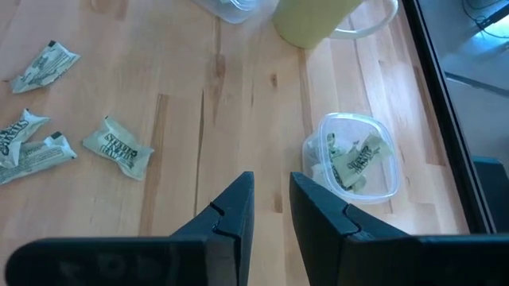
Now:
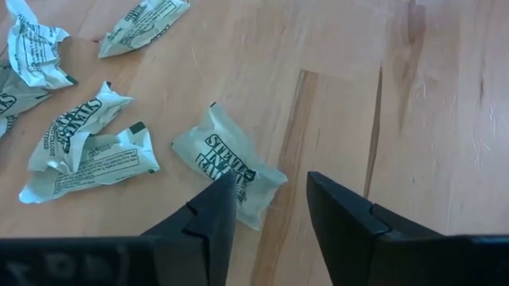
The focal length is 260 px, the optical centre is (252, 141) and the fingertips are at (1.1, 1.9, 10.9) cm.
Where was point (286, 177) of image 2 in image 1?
[154, 150]
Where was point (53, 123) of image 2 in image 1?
out of view
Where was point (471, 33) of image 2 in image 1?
[247, 71]
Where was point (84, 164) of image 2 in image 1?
[22, 161]
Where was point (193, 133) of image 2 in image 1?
[96, 134]
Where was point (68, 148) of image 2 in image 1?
[8, 152]
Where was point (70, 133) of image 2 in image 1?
[6, 143]
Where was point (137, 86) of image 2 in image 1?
[49, 110]
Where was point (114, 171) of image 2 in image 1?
[46, 161]
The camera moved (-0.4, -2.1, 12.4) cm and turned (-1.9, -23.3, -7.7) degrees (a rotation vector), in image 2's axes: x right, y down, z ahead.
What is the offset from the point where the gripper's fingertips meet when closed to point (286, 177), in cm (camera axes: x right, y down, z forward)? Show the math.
In image 1: (154, 150)
Lens distortion: small
With the camera's turn undone = (154, 150) rotated by (1.9, 23.3, 7.7) degrees = (264, 136)
Shift in y = 136 − 177 = -41 px
Pixels from centre = 136 − 141 = -5 px
Depth = (focal length × move down − pixels from centre × move ahead) / shift = (260 × (-2.1) − (-5) × 12.4) / (-41) = (-546 − (-62)) / (-41) = -484 / (-41) = 11.8 cm
Right of the camera = (x − centre x) × depth / focal length = (286 − 252) × 11.8 / 260 = 1.5 cm
Down from the camera = (y − centre y) × depth / focal length = (177 − 141) × 11.8 / 260 = 1.6 cm
Offset = (right, down, depth) − fingertips = (1.5, 1.6, 11.8) − (1.1, 1.9, 10.9) = (0.4, -0.3, 0.9) cm
Would the fingertips close on that exact spot? maybe
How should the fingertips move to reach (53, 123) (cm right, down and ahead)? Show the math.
In image 1: out of view, so can't triangulate
Depth by eye ≈ 12.2 cm
Right of the camera ≈ -9.5 cm
Down from the camera ≈ -0.9 cm
Offset = (right, down, depth) − fingertips = (-9.5, -0.9, 12.2) − (1.1, 1.9, 10.9) = (-10.6, -2.8, 1.3) cm
Would the fingertips close on that exact spot? no
